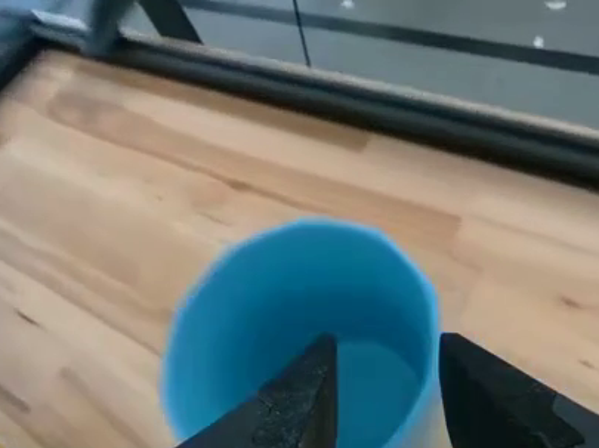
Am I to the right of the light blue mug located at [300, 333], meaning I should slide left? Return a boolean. true
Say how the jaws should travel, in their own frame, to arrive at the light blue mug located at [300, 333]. left 1.3 inches / down 1.8 inches / forward 3.7 inches
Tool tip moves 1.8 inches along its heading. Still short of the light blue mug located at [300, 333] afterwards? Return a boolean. true
